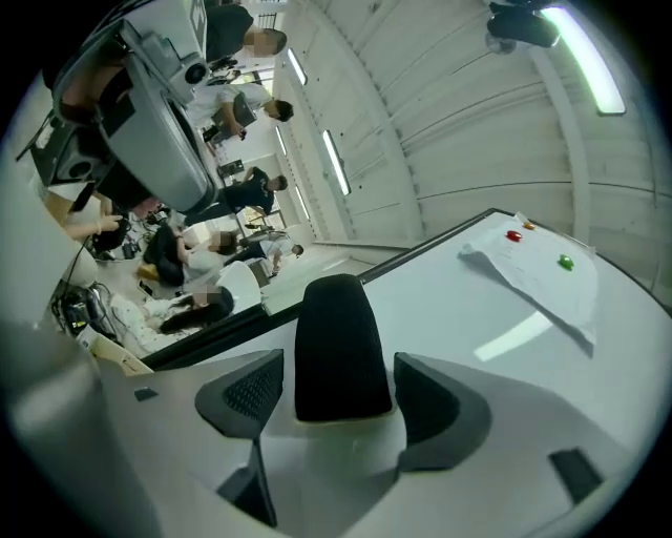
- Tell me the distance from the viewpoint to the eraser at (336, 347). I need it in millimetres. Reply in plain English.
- The eraser at (336, 347) lies at roughly 96 mm from the camera.
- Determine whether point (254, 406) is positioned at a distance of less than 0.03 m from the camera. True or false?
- false
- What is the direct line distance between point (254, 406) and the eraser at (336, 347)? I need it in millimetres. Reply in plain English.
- distance from point (254, 406) to the eraser at (336, 347) is roughly 58 mm
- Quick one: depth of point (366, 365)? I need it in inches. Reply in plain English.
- Relative to the camera, point (366, 365) sits at a depth of 3.5 in.
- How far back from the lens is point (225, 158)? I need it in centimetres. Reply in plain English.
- The camera sees point (225, 158) at a depth of 391.9 cm.
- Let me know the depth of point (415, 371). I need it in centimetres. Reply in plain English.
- From the lens, point (415, 371) is about 7.4 cm away.
